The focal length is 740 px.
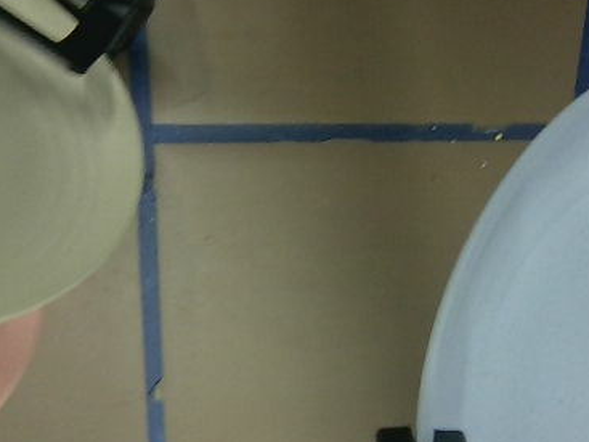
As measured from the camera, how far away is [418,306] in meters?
0.416

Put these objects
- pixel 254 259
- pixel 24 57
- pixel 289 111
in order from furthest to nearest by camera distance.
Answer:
pixel 254 259
pixel 289 111
pixel 24 57

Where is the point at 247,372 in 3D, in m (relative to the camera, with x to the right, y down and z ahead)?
(-0.026, 0.085, 0.424)

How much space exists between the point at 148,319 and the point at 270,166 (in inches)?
4.22

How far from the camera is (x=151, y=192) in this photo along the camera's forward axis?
38.2 centimetres

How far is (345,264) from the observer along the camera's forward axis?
404 millimetres

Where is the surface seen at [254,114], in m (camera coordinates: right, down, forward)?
(-0.020, -0.053, 0.371)

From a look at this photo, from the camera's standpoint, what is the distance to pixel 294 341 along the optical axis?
41.9cm

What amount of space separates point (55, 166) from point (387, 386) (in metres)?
0.220

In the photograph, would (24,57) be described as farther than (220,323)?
No

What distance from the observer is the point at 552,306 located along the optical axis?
20.3 cm

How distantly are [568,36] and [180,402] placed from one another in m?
0.289

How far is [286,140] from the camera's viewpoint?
0.377 meters

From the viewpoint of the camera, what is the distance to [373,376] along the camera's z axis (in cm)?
43.1

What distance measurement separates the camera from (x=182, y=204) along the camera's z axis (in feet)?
1.266

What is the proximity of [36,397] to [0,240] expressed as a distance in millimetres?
133

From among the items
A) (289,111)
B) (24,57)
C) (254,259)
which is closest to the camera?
(24,57)

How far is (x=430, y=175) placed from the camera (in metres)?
0.388

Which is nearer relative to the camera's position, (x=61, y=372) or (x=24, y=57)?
(x=24, y=57)

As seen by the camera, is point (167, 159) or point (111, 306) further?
point (111, 306)

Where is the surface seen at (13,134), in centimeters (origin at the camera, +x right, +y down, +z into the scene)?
(-12.5, -3.9, 34.3)

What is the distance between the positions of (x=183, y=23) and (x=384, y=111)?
106mm

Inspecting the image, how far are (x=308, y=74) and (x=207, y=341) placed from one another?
0.157 metres
